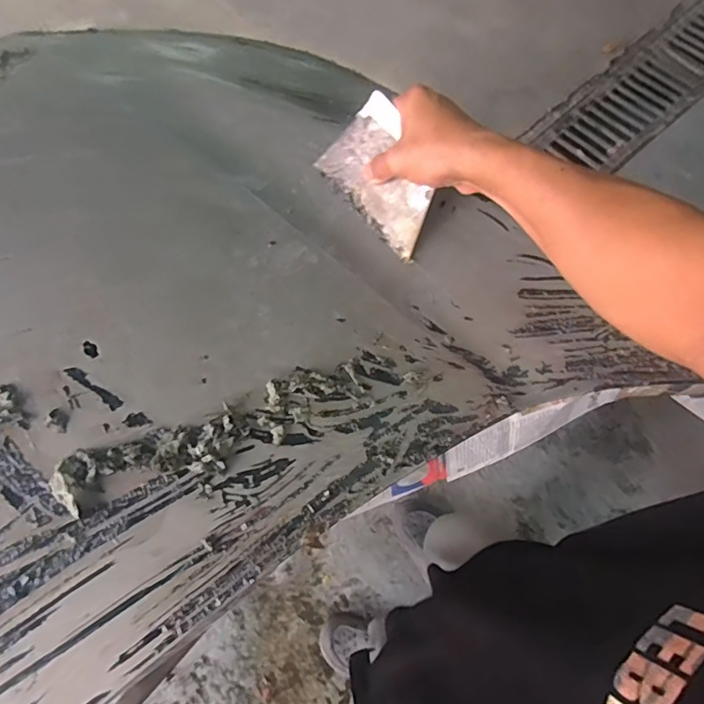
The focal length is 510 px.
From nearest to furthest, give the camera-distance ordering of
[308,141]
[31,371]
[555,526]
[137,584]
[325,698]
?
[137,584]
[31,371]
[308,141]
[325,698]
[555,526]

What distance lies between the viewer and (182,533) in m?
0.407

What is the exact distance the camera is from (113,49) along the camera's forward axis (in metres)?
0.617

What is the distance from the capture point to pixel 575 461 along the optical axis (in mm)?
1402

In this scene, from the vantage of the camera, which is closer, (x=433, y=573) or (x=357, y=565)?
(x=433, y=573)

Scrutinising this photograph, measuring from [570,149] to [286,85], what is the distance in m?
1.573

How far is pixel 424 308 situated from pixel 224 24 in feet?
6.086

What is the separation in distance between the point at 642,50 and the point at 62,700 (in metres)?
2.597

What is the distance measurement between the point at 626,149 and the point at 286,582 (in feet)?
5.903

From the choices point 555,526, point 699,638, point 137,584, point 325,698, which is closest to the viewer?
point 699,638

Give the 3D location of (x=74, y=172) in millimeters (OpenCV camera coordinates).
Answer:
(-285, -184, 524)

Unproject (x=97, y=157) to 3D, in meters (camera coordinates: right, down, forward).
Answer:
(-0.265, -0.202, 0.531)

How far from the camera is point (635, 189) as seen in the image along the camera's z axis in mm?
355

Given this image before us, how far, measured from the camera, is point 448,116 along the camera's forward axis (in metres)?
0.414

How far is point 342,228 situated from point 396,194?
0.212 ft

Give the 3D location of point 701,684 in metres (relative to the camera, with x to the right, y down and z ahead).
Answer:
(0.137, 0.130, 0.199)

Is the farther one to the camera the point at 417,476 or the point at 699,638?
the point at 417,476

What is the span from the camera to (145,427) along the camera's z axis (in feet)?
1.417

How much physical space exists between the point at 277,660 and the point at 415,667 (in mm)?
970

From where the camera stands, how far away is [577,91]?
6.223ft

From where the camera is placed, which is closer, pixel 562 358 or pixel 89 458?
pixel 89 458

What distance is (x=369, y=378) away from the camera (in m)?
0.458

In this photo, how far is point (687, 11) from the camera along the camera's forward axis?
7.064 ft
